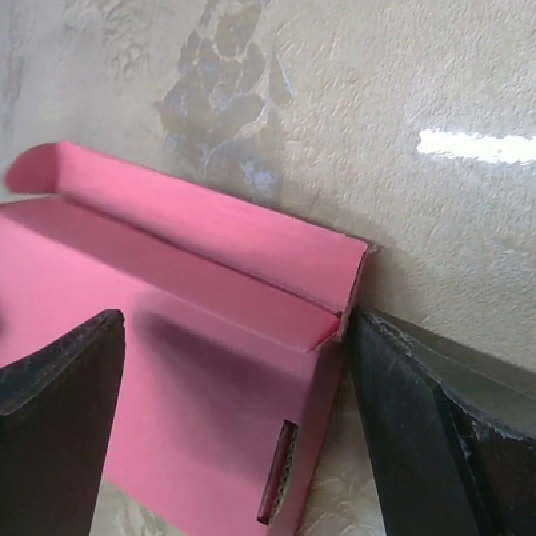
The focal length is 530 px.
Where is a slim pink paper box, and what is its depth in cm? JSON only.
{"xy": [234, 290], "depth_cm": 15.1}
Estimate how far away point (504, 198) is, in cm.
11.9
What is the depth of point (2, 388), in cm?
8.8
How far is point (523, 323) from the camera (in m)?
0.12
